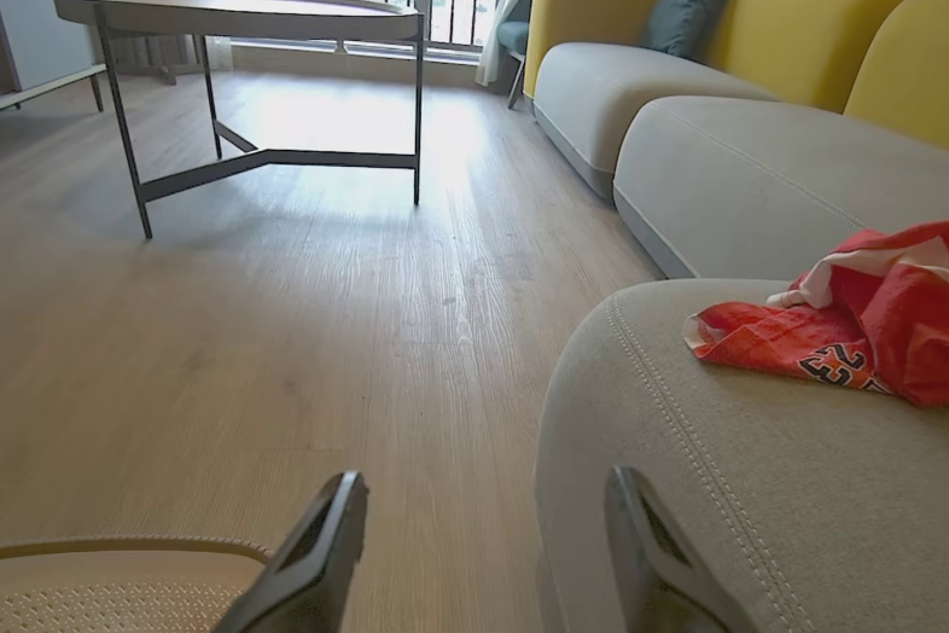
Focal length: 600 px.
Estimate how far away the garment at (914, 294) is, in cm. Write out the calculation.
Physical size ≈ 10.9 cm
Edges: (911, 229), (919, 404)
Size in pixels = √((919 − 911)² + (404 − 229)²) = 175 px
Distance from the camera = focal length × physical size / size in pixels = 600 × 10.9 / 175 = 37.4 cm
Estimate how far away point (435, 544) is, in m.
0.71
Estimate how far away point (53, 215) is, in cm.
144.8
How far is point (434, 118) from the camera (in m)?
2.63
